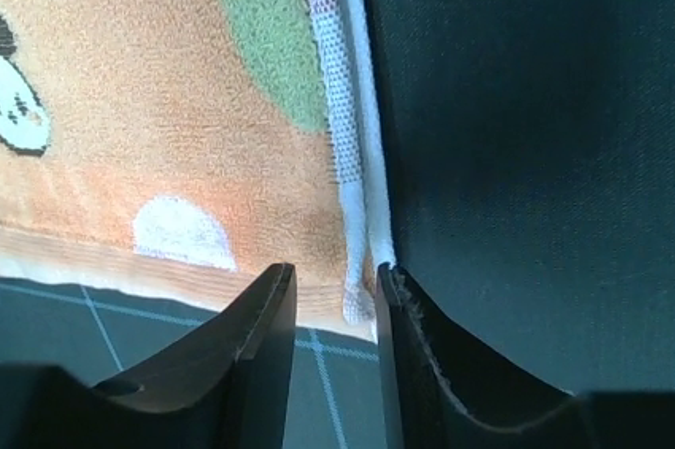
Determine whether the orange spotted towel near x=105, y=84 is positioned to the right of the gripper in the frame. True or false?
Answer:
False.
Approach-axis distance from fingertips to the orange spotted towel, please. Use millimetres. Roughly is fine.
Answer:
54mm.
